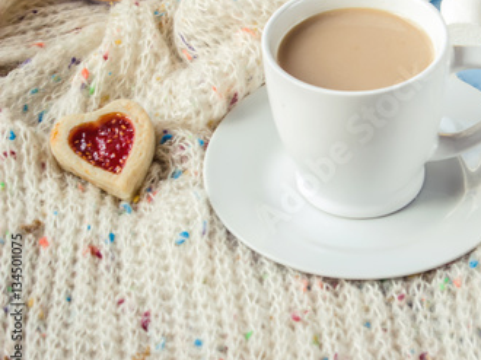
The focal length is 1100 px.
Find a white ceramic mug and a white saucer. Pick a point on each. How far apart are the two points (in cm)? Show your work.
White ceramic mug: pixel (373, 123), depth ≈ 45.5 cm
White saucer: pixel (365, 241), depth ≈ 48.7 cm
Gap across the image ≈ 5.2 cm
Depth gap = 48.7 − 45.5 = 3.2 cm
Total distance = √(gap across the image² + depth gap²) = √(5.2² + 3.2²) = 6.1 cm
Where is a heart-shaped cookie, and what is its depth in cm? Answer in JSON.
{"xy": [107, 146], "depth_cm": 52.9}
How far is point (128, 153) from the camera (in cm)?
52.4
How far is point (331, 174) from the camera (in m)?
0.48
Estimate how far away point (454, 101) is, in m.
0.54
